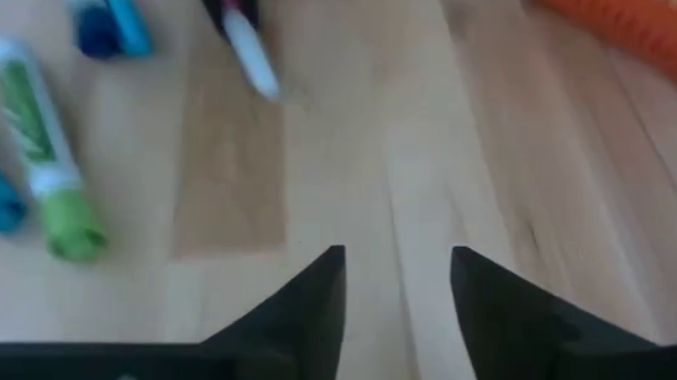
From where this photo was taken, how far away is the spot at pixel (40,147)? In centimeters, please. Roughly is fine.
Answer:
Maybe 16 centimeters.
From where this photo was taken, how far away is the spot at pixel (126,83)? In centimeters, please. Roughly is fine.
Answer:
Maybe 20 centimeters.
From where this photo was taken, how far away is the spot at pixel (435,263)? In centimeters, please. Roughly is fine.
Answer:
Maybe 15 centimeters.
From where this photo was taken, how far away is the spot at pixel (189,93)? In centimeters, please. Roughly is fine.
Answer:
Maybe 19 centimeters.
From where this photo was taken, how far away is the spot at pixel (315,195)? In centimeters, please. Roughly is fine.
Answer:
Maybe 17 centimeters.
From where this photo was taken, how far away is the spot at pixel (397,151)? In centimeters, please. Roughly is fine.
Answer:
Maybe 17 centimeters.
